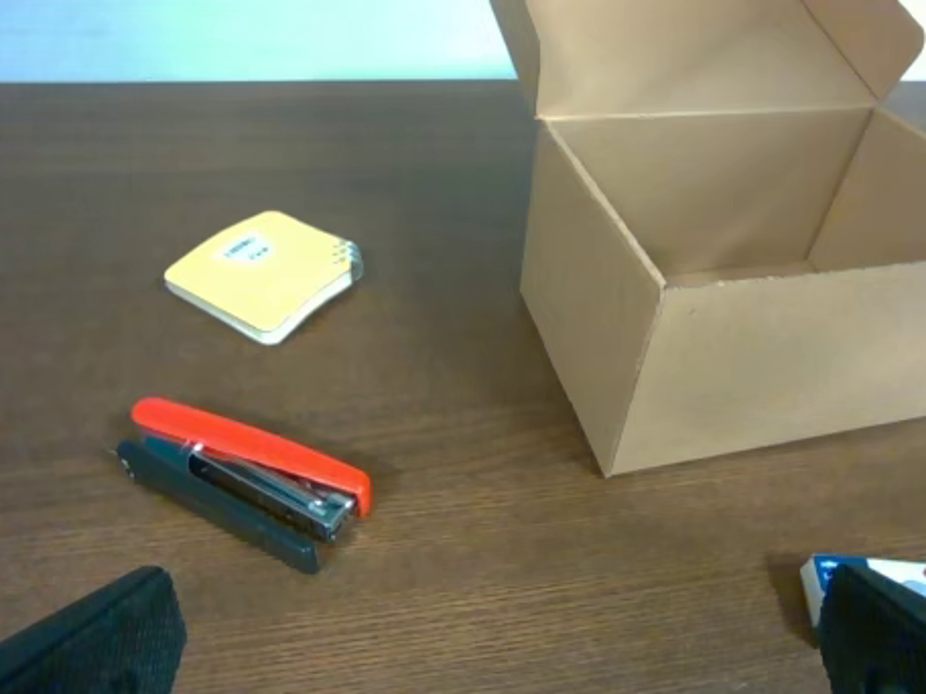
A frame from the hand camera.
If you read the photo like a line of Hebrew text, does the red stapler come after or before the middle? after
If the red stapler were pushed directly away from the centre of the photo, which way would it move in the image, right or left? left
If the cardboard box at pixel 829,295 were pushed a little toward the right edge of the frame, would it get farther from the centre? yes
